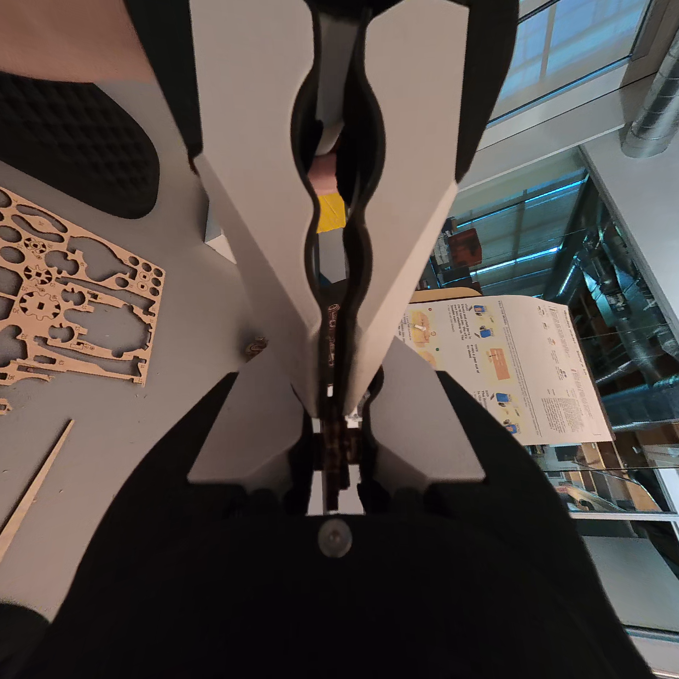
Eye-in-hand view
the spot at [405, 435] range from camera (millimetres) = 73
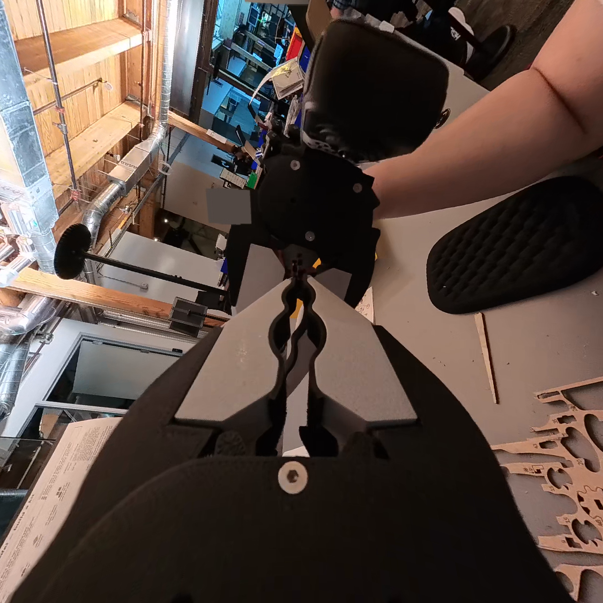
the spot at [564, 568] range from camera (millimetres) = 195
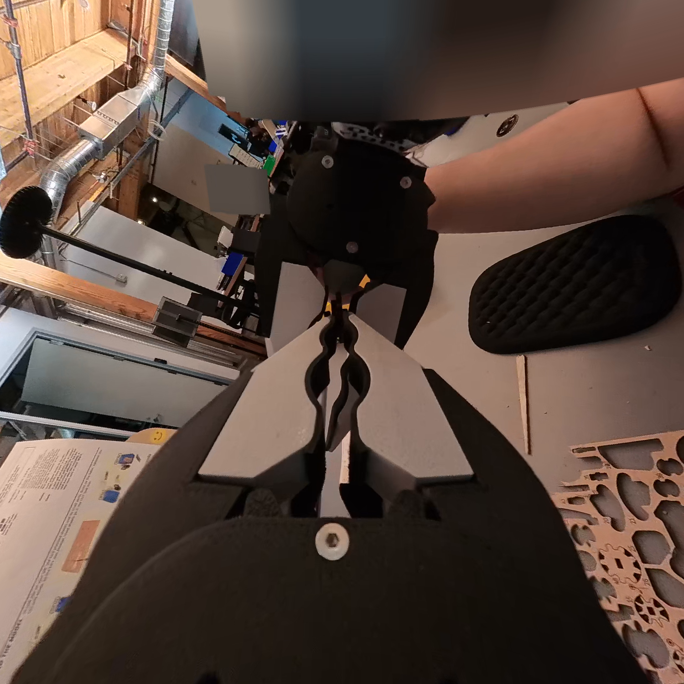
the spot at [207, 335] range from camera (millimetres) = 2611
